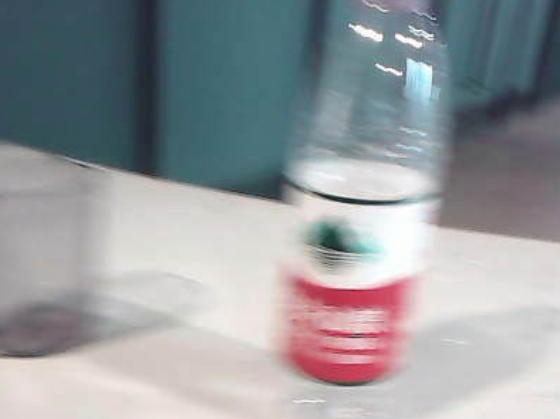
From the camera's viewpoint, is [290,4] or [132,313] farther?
[290,4]

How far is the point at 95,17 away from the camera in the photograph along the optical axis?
1825 mm

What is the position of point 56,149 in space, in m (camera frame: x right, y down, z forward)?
(-0.631, -0.168, 1.810)

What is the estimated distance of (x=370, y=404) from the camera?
0.35m

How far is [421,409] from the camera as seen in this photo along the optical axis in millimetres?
345

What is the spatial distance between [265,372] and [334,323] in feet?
0.31

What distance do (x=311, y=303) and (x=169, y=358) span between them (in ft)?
0.40

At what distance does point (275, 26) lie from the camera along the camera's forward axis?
2.51m

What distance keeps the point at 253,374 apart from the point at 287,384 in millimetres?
21

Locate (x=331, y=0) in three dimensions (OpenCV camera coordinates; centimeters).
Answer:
(21.4, -87.1, 280.4)

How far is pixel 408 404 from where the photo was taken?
34.8 cm

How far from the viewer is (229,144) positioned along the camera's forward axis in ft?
8.06

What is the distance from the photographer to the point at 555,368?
1.295 ft

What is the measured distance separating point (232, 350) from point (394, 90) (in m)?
0.20

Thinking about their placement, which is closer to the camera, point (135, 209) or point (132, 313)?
point (132, 313)

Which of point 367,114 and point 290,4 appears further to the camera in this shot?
point 290,4

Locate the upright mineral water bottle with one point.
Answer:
(363, 186)

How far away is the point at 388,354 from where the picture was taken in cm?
30.2
